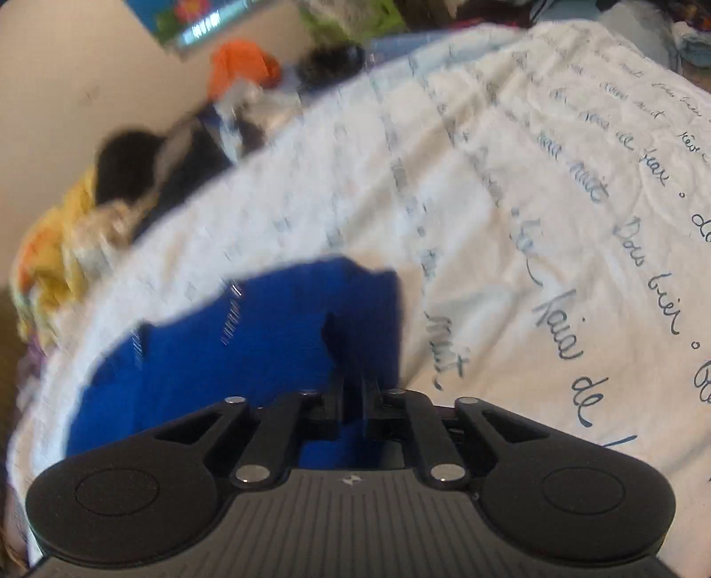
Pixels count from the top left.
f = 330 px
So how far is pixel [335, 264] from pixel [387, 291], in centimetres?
That's roughly 5.0 cm.
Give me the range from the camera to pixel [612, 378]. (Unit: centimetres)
11.5 cm from the camera.
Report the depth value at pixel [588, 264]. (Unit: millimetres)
The camera is 150 mm from pixel [588, 264].
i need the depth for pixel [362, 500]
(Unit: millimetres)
Approximately 50 mm.
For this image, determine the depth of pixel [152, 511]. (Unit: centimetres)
The camera is 4.0 cm from pixel [152, 511].
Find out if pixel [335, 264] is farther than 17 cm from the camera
Yep
